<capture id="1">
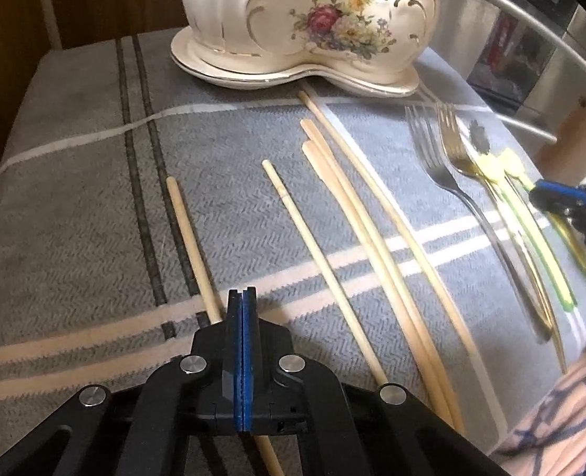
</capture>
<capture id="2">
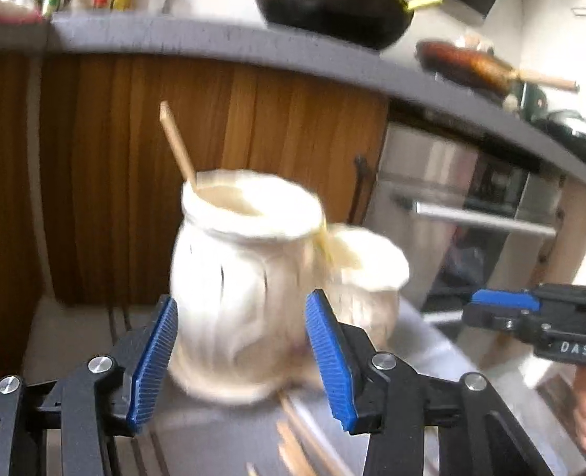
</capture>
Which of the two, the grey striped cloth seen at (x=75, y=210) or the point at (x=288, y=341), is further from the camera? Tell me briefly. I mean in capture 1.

I think the grey striped cloth seen at (x=75, y=210).

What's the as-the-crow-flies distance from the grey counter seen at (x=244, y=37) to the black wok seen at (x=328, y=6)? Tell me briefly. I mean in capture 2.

Roughly 11.2 inches in a straight line.

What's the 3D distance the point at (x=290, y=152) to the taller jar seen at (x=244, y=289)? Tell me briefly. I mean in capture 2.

Best guess: 10.8 inches.

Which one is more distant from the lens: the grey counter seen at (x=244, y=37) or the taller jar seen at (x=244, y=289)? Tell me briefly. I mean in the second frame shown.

The farther one is the grey counter.

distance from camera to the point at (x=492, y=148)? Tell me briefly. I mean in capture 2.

Close to 20.7 inches.

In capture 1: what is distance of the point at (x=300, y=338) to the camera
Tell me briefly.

Its depth is about 5.1 inches.

